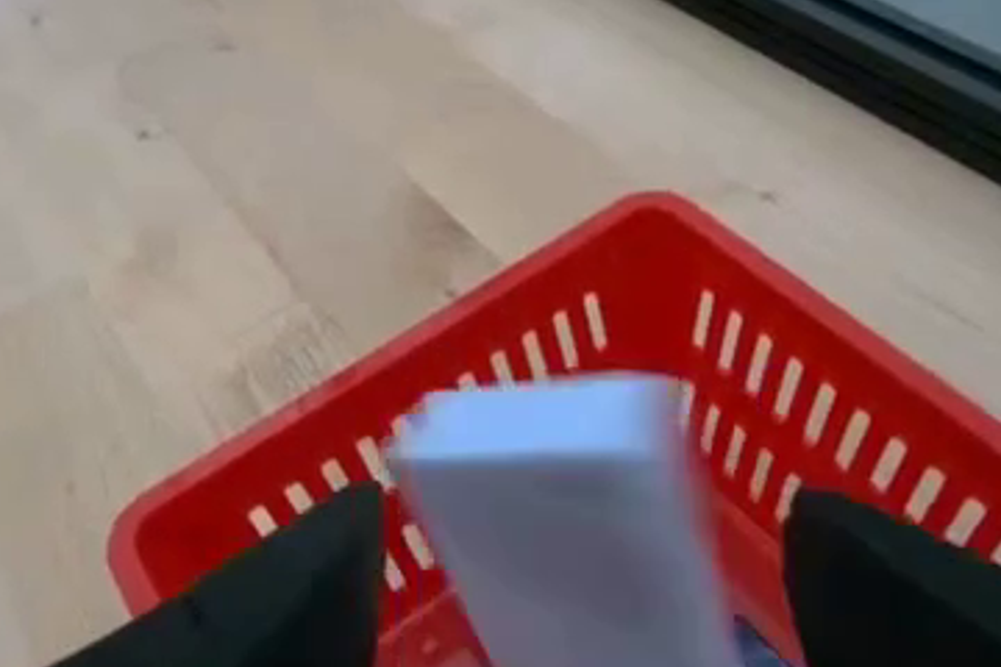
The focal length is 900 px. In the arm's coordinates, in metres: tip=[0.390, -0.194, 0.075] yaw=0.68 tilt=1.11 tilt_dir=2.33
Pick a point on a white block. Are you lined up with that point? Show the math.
White block: pixel (568, 565)
Going straight down, the gripper lands at: (580, 516)
Gap right in the picture ≈ -0.002 m
Gap up in the picture ≈ -0.005 m
Picture right, in the arm's axes = (cos(yaw), sin(yaw)) = (cos(0.68), sin(0.68)) = (0.778, 0.629)
Picture up, in the arm's axes = (-sin(yaw), cos(yaw)) = (-0.629, 0.778)
Move = gap right × picture right + gap up × picture up = -0.002 × (0.778, 0.629) + (-0.005) × (-0.629, 0.778) = (0.002, -0.005) m
Goal = tip + move = (0.390, -0.194) + (0.002, -0.005) = (0.392, -0.199) m
Distance to move = √(0.002² + (-0.005)²) = 0.005 m
Lined up (within 0.02 m)? 0.005 < 0.02, so yes
